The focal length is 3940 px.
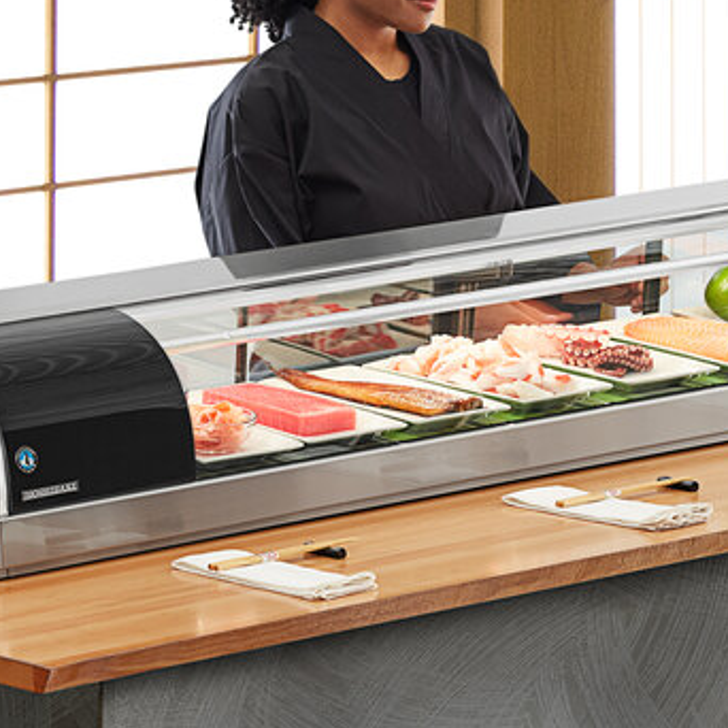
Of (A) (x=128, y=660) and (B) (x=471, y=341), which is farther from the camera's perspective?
(B) (x=471, y=341)

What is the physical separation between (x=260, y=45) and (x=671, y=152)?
2.07 m

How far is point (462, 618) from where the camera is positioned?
4.64 meters

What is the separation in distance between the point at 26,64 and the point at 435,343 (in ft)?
10.9

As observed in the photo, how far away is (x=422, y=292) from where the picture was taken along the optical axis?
530 cm

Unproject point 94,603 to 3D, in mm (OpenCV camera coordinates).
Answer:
(-293, 260, 4283)

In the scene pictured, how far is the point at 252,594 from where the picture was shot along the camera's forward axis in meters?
4.35

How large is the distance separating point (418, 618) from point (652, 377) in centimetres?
96

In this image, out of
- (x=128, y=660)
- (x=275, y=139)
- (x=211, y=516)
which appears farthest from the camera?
(x=275, y=139)

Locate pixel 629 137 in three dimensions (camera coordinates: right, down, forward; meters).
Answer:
(0.72, -0.62, 10.73)

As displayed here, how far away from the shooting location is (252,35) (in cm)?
911

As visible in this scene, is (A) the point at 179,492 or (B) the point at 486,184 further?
(B) the point at 486,184

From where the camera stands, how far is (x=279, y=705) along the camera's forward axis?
4.38 meters

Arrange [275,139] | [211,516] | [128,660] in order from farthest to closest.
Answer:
[275,139]
[211,516]
[128,660]

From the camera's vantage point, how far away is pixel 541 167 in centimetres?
978

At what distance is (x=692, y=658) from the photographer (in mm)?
5060

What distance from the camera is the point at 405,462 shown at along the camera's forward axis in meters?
4.99

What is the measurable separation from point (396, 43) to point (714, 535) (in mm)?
2076

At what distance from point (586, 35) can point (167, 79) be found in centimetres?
133

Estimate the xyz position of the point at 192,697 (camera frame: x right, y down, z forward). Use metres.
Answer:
(-0.18, 0.36, 4.23)

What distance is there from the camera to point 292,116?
6392 millimetres

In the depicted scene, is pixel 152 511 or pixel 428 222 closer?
pixel 152 511

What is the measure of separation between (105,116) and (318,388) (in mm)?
3747
